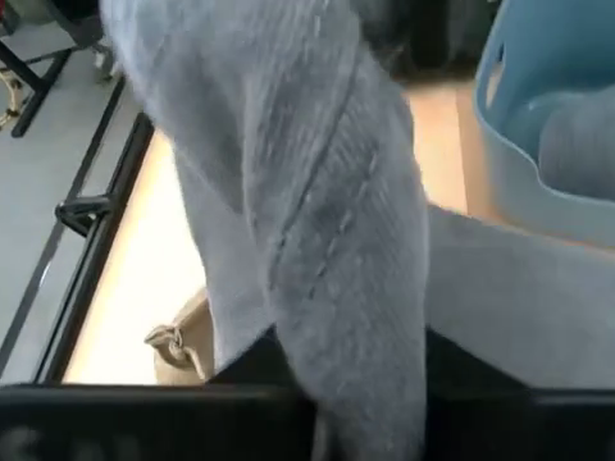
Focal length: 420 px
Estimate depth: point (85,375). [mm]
388 millimetres
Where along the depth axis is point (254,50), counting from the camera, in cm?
7.5 centimetres
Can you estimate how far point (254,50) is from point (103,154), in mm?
2242 millimetres
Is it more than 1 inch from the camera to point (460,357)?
Yes
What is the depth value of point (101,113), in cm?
222.6 centimetres
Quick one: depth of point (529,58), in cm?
34.2 centimetres
